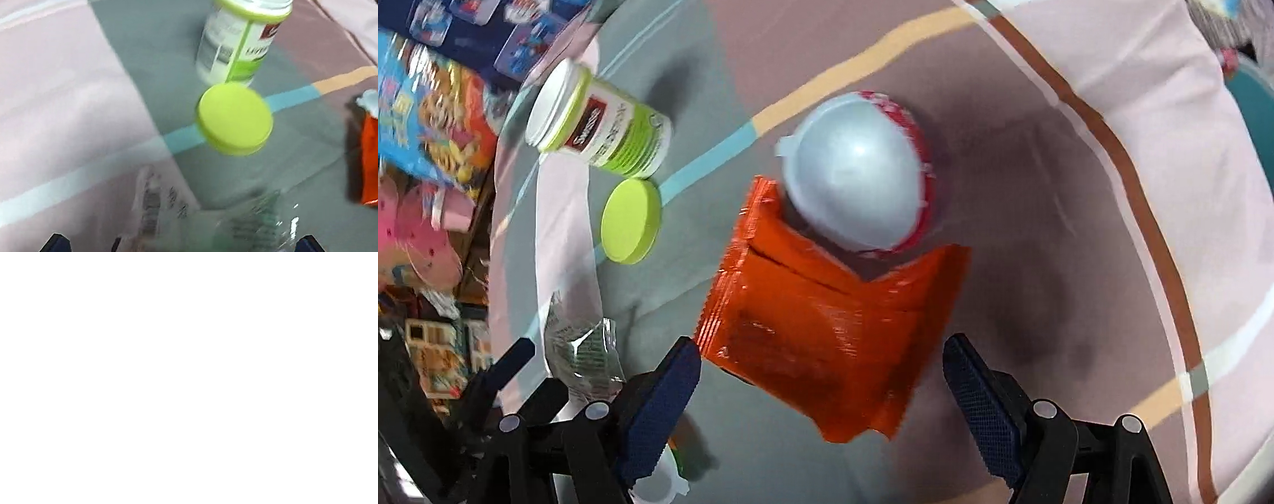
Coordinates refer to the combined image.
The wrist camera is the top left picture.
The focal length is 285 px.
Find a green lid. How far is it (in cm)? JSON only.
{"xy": [235, 119], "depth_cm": 19.0}
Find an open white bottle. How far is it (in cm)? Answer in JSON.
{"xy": [242, 23], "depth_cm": 15.8}
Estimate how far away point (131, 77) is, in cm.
20.7
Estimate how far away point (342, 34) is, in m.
0.298
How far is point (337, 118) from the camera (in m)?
0.224
